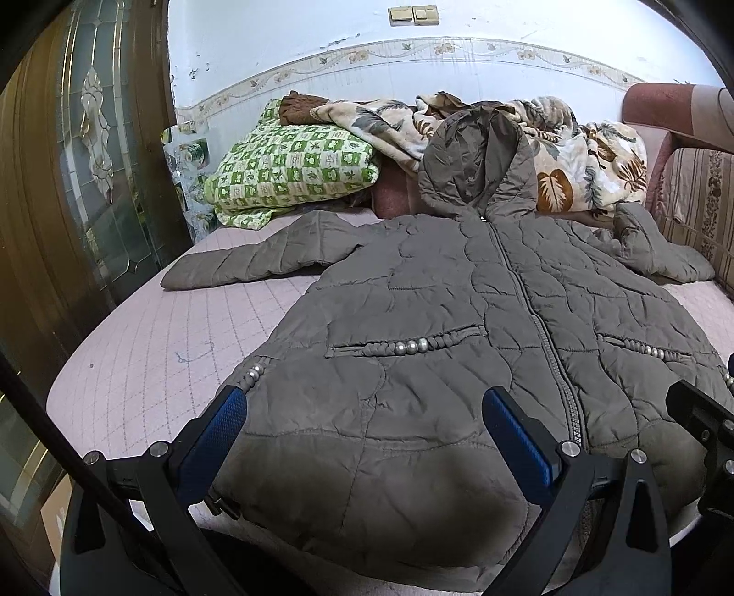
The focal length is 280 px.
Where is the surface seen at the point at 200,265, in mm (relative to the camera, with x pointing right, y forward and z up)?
(-329, 489, 81)

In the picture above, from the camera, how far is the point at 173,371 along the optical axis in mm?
261

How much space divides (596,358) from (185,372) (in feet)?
1.305

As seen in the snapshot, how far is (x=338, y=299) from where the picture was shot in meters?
0.296

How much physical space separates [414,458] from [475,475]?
3.7 cm

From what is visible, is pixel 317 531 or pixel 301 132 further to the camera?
pixel 301 132

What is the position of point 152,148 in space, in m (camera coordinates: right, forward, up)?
(-0.855, 0.751, 0.631)

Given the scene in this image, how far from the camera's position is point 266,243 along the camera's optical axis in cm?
53.0

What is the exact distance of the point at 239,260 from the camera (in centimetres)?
48.6

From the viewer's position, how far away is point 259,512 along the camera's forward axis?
12.6 centimetres

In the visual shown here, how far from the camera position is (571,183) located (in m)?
0.508

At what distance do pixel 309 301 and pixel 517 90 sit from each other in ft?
3.277

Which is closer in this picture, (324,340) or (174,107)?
(324,340)

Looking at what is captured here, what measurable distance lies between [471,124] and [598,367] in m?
0.565

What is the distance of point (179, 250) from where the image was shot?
97.0 centimetres

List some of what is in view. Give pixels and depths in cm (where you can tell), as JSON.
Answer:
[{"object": "wooden glass-panelled door", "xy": [83, 161]}, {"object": "large grey-brown quilted hooded coat", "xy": [436, 312], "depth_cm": 26.1}, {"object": "green checked pillow", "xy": [294, 170], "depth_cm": 61.5}, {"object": "leaf-print blanket", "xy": [574, 156], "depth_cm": 50.5}, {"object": "pink quilted bed", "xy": [147, 349], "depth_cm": 30.2}]

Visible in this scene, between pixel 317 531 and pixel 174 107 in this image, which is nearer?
pixel 317 531

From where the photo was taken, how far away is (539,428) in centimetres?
7.1
